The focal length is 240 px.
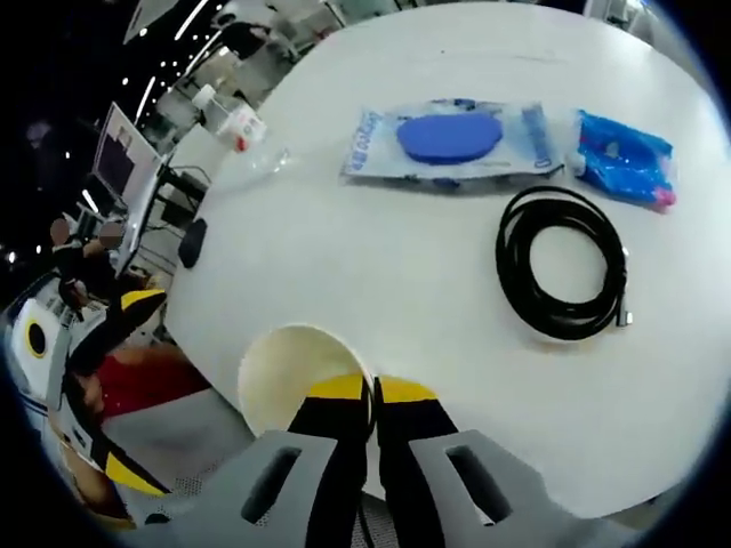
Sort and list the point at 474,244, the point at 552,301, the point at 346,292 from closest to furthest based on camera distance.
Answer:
the point at 552,301
the point at 474,244
the point at 346,292

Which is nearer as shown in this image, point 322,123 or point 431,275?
point 431,275

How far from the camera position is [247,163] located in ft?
1.289

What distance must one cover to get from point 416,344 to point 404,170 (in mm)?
148

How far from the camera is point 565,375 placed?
111mm

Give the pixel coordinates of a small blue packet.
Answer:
(623, 155)

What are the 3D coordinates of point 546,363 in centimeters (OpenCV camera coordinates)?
(11.7, 6.2, 12.1)

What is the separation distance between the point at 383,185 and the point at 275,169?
0.648 feet

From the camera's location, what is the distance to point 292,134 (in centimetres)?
35.0

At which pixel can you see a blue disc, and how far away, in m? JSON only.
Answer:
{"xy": [450, 139], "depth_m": 0.194}

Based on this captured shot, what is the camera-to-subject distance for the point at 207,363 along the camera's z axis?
0.872 ft

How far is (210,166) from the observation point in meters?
1.467

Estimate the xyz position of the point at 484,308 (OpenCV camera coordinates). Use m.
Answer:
(0.079, 0.027, 0.153)

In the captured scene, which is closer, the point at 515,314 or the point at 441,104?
the point at 515,314

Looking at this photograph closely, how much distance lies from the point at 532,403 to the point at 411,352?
97mm

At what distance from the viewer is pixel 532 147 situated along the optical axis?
15.2 centimetres

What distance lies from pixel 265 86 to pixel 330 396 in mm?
4212

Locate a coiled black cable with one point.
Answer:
(564, 264)

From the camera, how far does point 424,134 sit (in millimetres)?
210

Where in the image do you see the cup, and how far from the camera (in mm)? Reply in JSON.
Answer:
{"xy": [296, 371], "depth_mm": 116}

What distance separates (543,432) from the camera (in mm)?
104
